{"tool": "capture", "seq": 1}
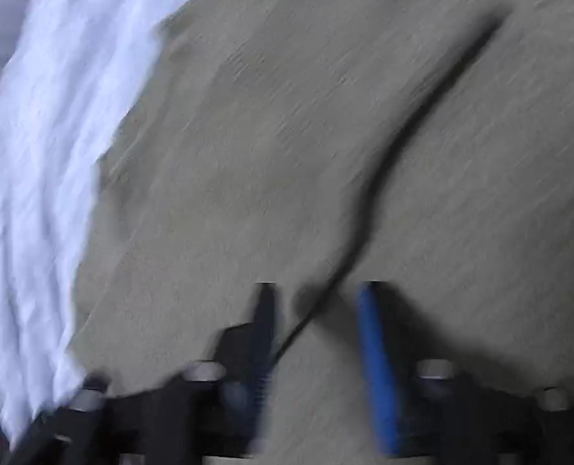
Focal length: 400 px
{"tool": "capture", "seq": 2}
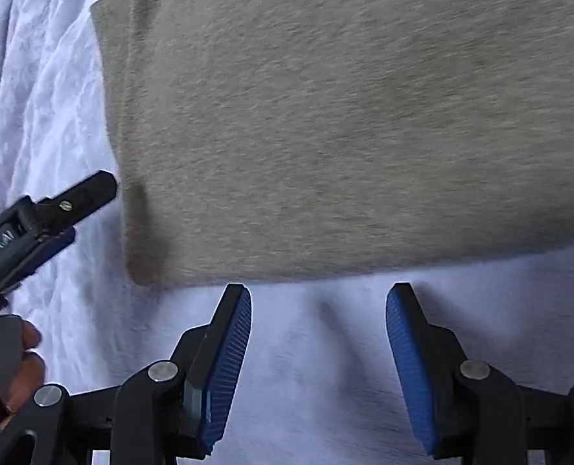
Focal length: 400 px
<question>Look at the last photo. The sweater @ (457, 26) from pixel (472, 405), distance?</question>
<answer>~11.3 centimeters</answer>
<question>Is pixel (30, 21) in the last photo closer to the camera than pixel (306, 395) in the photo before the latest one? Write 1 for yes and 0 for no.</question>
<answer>0</answer>
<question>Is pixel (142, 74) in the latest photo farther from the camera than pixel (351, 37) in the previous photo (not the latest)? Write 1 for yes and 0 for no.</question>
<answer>1</answer>
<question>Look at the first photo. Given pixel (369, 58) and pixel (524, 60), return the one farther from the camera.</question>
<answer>Pixel (369, 58)</answer>
